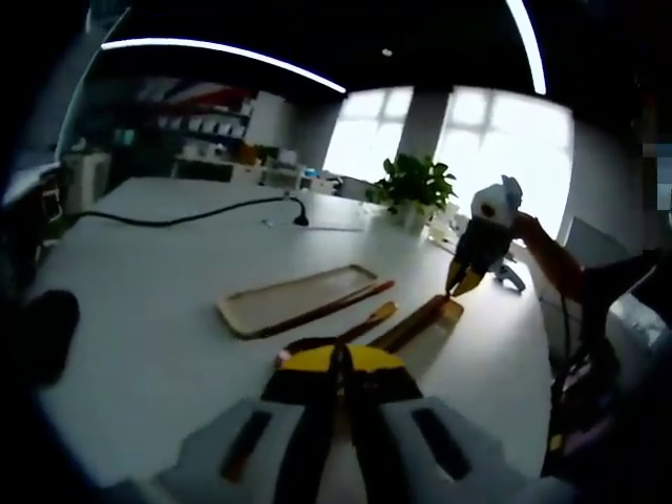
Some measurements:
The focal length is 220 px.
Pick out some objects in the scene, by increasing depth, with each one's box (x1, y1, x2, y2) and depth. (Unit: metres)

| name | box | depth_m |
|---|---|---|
| wooden tray | [217, 265, 377, 339] | 0.190 |
| brown wooden stick | [255, 280, 395, 338] | 0.231 |
| brown wooden stick | [369, 295, 449, 353] | 0.244 |
| black power cable | [70, 196, 309, 228] | 0.518 |
| green potted plant | [368, 154, 456, 232] | 0.965 |

